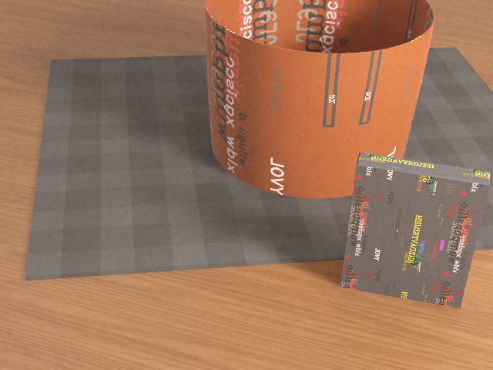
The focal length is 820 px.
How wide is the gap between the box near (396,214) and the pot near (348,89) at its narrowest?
7.5 centimetres
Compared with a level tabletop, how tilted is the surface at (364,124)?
87°
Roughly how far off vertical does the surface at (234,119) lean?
3°
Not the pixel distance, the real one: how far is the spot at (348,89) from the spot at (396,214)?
10.2 centimetres
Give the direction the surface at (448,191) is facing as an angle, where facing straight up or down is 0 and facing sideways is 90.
90°
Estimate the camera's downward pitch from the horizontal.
34°
